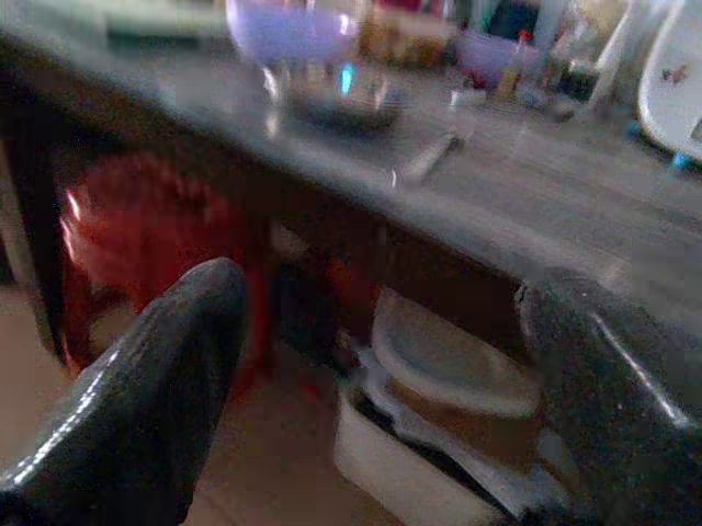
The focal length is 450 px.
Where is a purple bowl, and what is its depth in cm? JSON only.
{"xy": [269, 32], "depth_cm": 41.4}
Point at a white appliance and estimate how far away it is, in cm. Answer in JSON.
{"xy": [671, 82], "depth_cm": 52.7}
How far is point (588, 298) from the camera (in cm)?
8.1
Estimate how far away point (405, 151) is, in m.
0.351
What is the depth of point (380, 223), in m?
0.285
